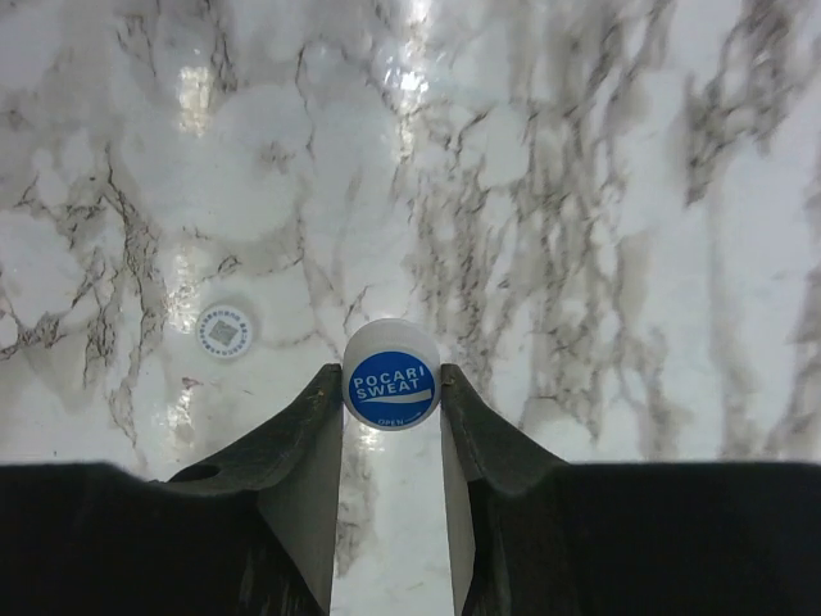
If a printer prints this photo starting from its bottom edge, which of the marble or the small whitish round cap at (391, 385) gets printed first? the small whitish round cap
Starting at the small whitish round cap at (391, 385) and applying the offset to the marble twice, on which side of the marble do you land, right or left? right
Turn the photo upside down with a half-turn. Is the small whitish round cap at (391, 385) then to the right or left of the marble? right
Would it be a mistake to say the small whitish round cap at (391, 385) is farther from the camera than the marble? yes
